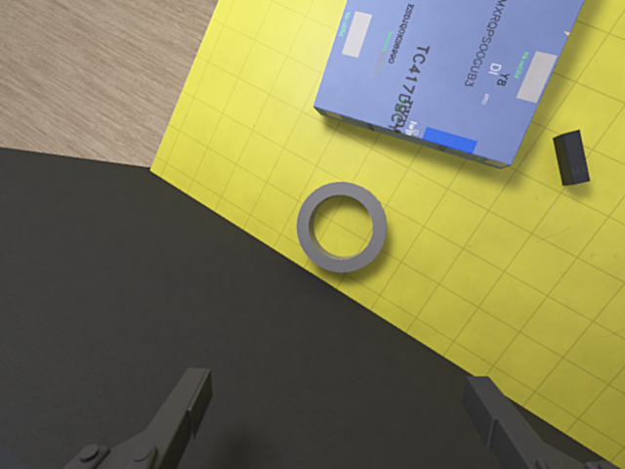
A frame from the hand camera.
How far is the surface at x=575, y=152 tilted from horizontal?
approx. 0 deg
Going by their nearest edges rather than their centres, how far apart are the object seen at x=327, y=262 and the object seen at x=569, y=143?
approx. 18.0 centimeters
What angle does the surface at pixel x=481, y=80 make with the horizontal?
approx. 0 deg
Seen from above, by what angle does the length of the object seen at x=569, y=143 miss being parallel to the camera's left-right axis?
approx. 76 deg
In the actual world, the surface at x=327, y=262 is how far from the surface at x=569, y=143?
approx. 27.0 centimeters
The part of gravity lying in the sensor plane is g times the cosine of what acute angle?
approx. 74 deg
